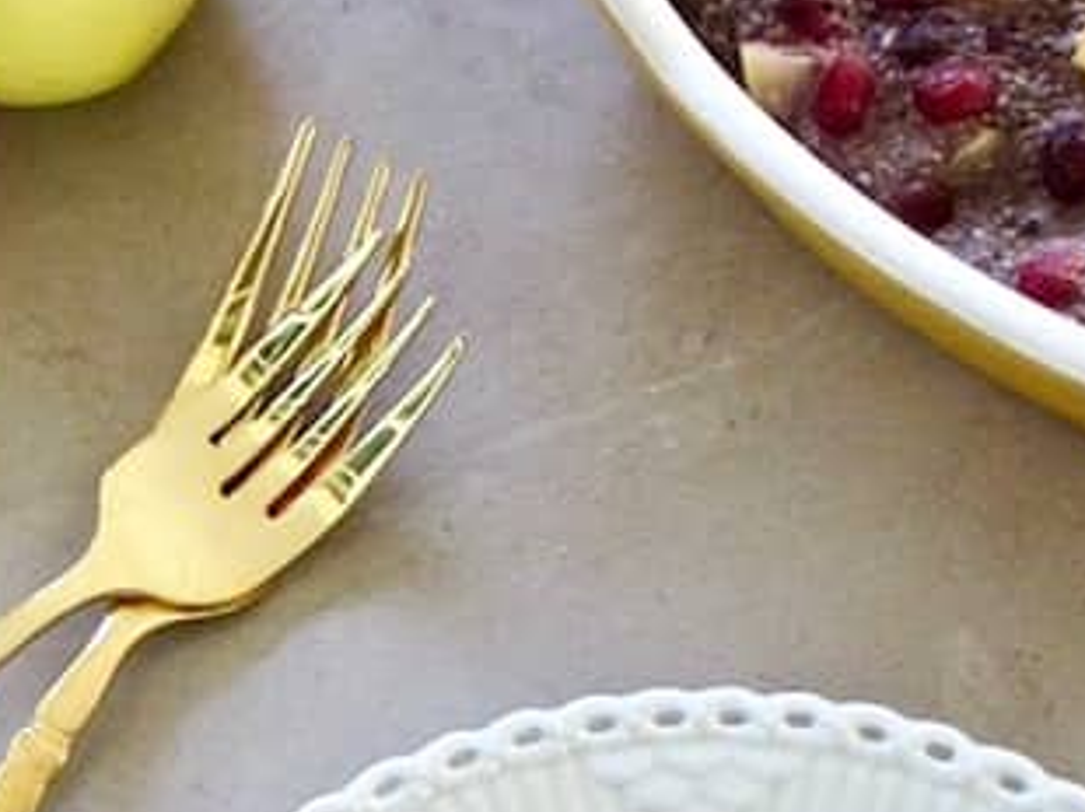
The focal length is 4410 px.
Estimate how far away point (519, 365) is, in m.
0.60
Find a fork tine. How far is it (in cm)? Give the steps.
Location: (250, 271)
Edges: (201, 383), (313, 124)
Size in pixels = √((313 − 201)² + (383 − 124)²) = 282 px
Actual size ≈ 3.8 cm
Distance = focal length × actual size ÷ size in pixels = 4410 × 3.8 ÷ 282 = 59.4 cm
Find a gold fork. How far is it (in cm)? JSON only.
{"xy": [218, 565], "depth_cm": 58.0}
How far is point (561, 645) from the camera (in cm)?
58.2
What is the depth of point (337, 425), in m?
0.58
